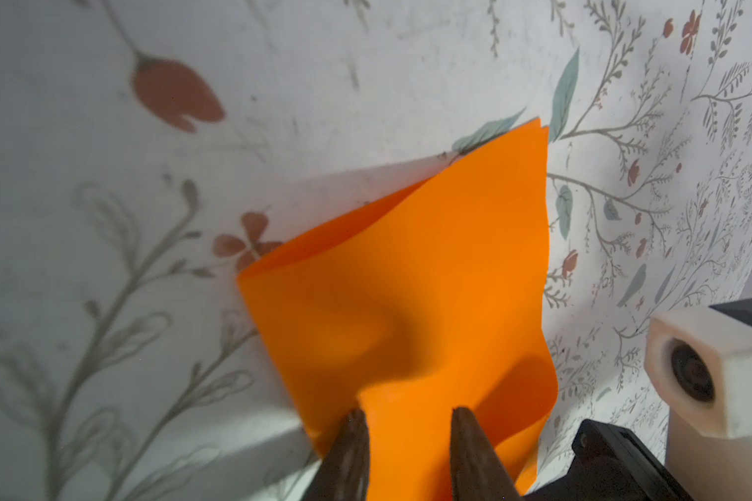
the orange paper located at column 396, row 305 fingertip range: 3.4 centimeters
